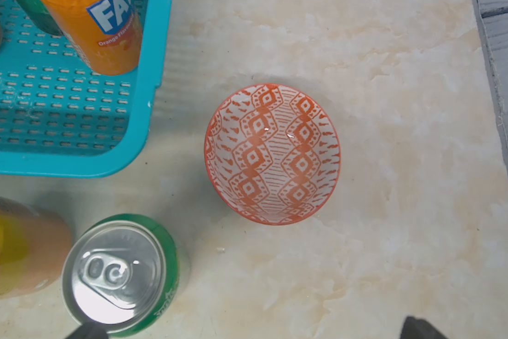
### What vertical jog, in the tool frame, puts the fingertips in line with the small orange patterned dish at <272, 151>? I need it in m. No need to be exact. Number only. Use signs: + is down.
0.05

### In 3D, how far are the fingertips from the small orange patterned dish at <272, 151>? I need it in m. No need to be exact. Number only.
0.21

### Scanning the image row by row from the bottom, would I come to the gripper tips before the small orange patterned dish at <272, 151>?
yes

